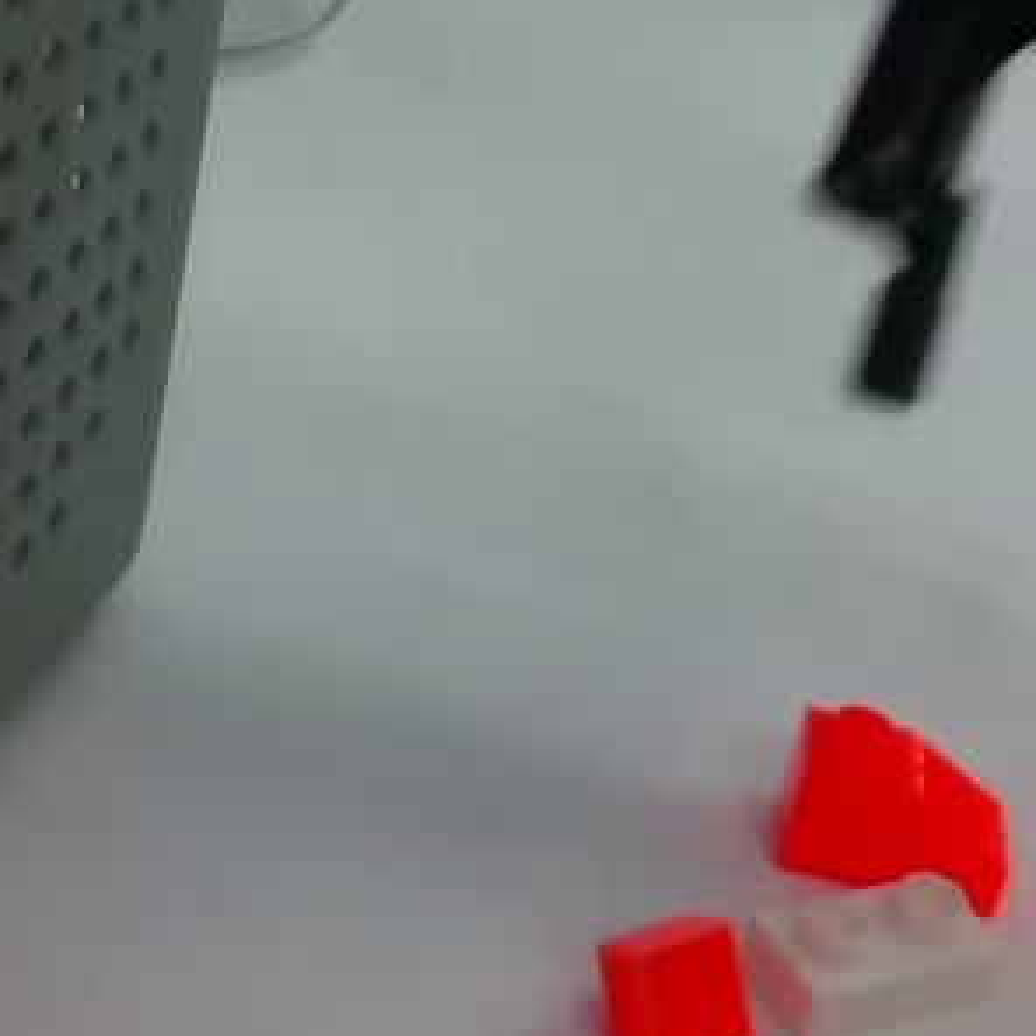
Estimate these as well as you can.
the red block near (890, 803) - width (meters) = 0.031
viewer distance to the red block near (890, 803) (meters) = 0.308
